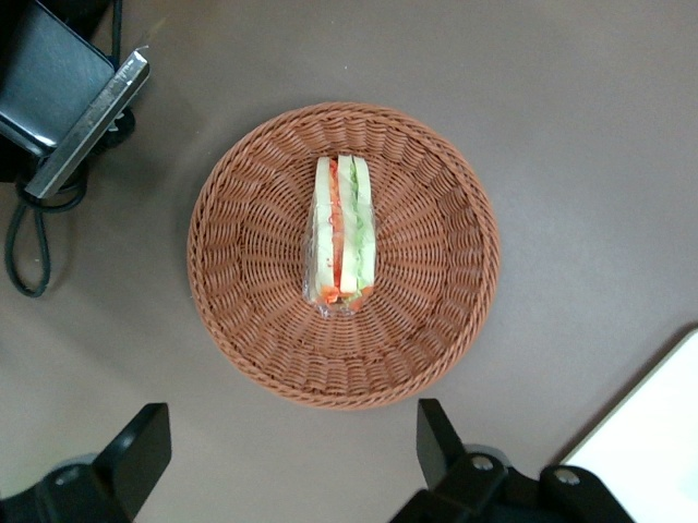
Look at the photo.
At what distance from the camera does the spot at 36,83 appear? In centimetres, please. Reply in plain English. Close to 37.5 centimetres.
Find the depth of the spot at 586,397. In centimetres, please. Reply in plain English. Around 47.7 centimetres.
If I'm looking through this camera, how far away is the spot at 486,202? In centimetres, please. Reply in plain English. It's roughly 38.4 centimetres from the lens.
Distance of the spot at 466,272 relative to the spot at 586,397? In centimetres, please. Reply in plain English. Roughly 21.7 centimetres.
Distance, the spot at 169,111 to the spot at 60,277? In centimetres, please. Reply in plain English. The distance is about 21.8 centimetres.
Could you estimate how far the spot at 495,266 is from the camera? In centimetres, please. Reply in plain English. About 39.2 centimetres.
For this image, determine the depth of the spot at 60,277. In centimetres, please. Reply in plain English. 46.0 centimetres, roughly.
